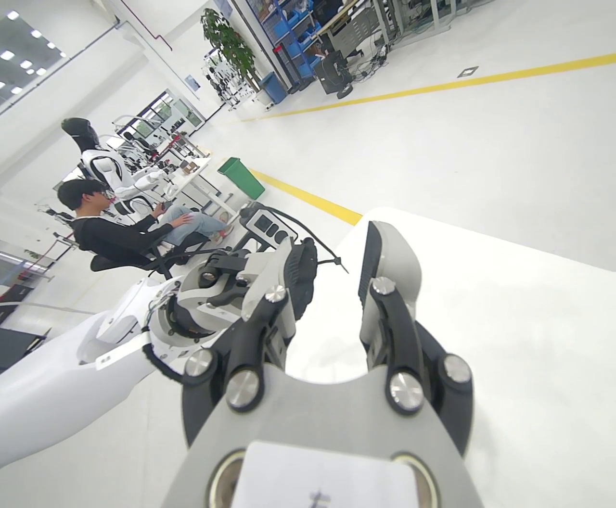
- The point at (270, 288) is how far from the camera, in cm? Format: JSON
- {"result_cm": 8.7}
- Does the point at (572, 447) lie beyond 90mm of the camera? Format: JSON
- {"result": true}
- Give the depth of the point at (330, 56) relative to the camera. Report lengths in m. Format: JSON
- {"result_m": 3.025}
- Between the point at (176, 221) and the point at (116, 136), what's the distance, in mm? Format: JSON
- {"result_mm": 4477}
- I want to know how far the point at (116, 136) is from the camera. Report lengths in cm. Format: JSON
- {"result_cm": 450.1}
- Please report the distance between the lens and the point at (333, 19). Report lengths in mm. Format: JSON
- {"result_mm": 3010}
